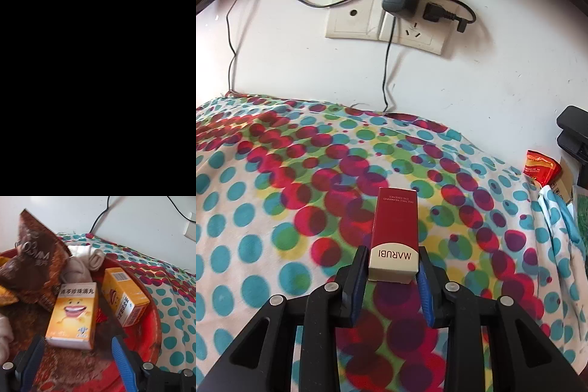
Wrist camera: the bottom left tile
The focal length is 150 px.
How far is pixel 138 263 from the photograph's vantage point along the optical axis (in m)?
0.393

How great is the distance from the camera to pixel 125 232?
0.433 m

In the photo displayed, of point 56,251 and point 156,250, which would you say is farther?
point 156,250

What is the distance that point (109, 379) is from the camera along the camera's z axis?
0.153 meters

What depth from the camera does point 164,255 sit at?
44.4 centimetres

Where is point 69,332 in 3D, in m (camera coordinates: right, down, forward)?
(-0.030, 0.042, 0.151)

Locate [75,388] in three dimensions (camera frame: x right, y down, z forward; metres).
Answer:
(-0.022, 0.106, 0.136)

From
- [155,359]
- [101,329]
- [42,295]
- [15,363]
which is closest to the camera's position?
[15,363]

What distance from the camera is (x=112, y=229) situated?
43.7 centimetres

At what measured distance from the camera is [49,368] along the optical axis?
0.147 metres

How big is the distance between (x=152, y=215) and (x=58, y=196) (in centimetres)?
30.7

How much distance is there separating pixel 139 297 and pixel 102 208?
0.339 meters

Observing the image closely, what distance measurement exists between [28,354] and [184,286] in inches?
16.45

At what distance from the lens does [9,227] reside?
1.609 ft

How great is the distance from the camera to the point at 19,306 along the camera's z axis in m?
0.203

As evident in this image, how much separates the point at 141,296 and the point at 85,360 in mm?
113

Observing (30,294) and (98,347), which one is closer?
(30,294)

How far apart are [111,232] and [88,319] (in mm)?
368

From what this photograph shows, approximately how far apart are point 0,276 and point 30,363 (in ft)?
0.325

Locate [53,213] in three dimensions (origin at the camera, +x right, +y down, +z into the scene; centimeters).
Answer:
(-14.5, -28.6, 43.2)

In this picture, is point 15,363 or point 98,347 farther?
point 98,347

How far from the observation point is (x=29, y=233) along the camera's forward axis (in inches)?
5.81

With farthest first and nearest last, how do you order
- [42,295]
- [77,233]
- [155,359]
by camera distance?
[77,233] → [42,295] → [155,359]
